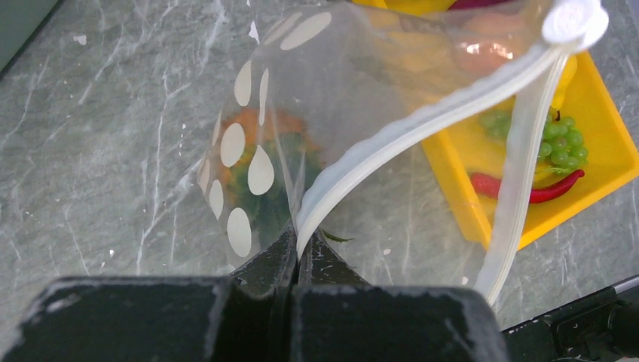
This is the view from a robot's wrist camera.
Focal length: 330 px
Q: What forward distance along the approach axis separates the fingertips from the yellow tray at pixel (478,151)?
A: Something like 207 mm.
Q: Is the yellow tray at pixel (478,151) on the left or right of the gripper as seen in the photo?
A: Looks like right.
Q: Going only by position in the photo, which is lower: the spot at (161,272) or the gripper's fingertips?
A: In the photo, the spot at (161,272) appears lower than the gripper's fingertips.
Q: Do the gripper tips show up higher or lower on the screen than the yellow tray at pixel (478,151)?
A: The gripper tips are lower in the frame.
